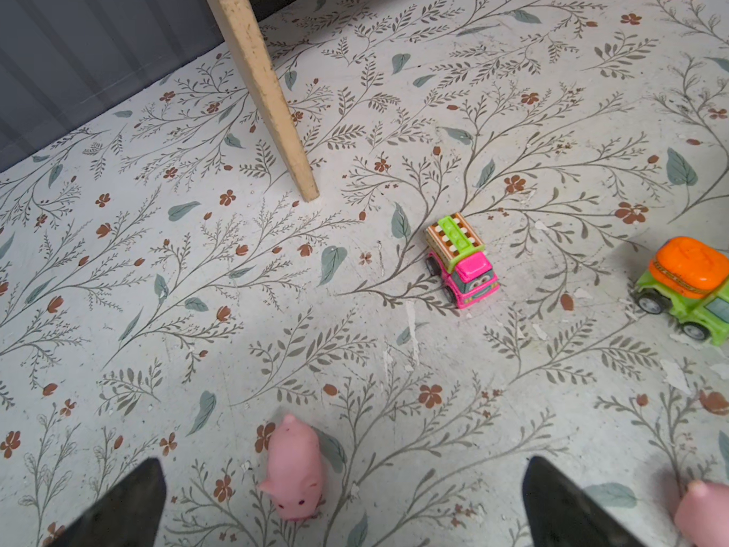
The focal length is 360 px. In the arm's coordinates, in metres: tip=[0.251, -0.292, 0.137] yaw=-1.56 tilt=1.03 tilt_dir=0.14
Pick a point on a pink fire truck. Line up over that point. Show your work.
Pink fire truck: pixel (461, 262)
Spot straight below the gripper: (388, 495)
Error right in the picture ≈ 0.057 m
Error up in the picture ≈ 0.113 m
Picture right, in the arm's axes = (cos(yaw), sin(yaw)) = (cos(-1.56), sin(-1.56)) = (0.011, -1.000)
Picture up, in the arm's axes = (-sin(yaw), cos(yaw)) = (1.000, 0.011)
Move = error right × picture right + error up × picture up = 0.057 × (0.011, -1.000) + 0.113 × (1.000, 0.011) = (0.114, -0.056) m
New position = tip + move = (0.251, -0.292) + (0.114, -0.056) = (0.365, -0.348) m
Length of the move = √(0.114² + (-0.056)²) = 0.127 m
Lined up before the move (within 0.02 m)? 0.127 ≥ 0.02, so no
